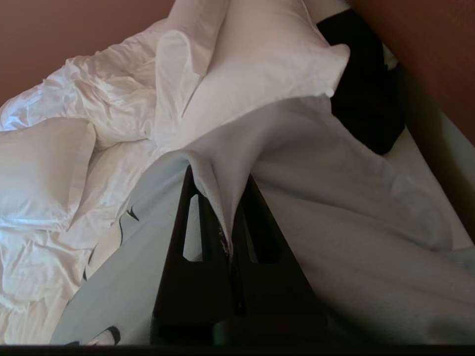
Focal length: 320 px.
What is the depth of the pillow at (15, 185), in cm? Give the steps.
Physical size ≈ 35.8 cm
Endpoints: (12, 226), (20, 129)
Apparent size = √((20 − 12)² + (226 − 129)²) = 97 px
Distance from the camera = focal length × physical size ÷ apparent size = 320 × 35.8 ÷ 97 = 118.1 cm
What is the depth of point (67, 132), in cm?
113.5
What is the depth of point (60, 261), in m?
0.874
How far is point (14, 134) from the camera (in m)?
1.175
